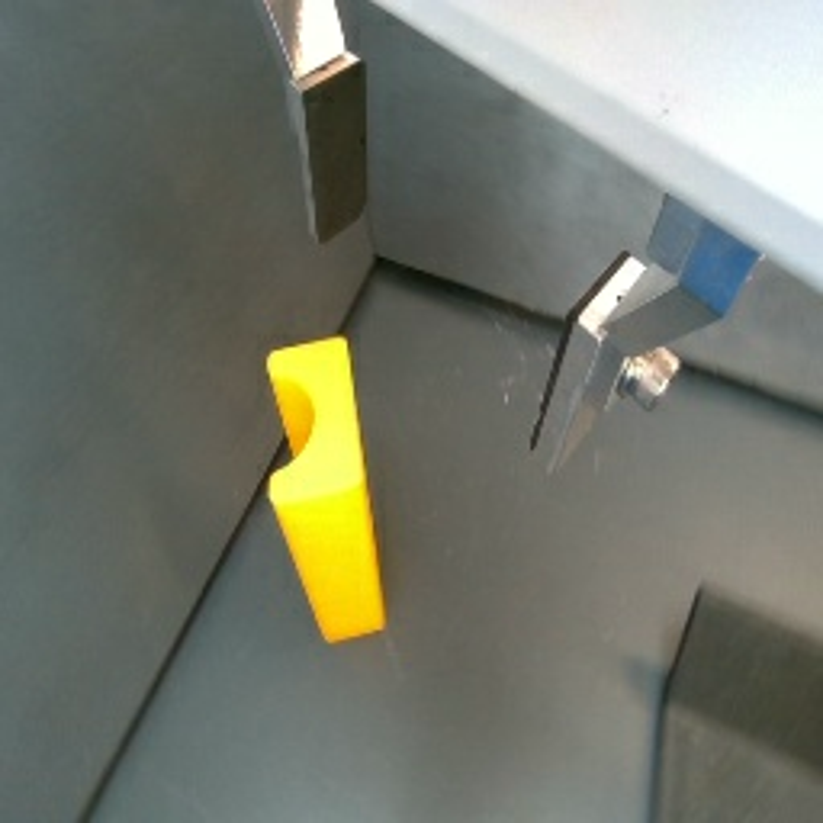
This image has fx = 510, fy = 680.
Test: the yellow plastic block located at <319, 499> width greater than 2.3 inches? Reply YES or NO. NO
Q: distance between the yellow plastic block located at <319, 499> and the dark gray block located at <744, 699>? My estimate is 7.1 inches.
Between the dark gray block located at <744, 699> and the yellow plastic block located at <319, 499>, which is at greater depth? The dark gray block is more distant.
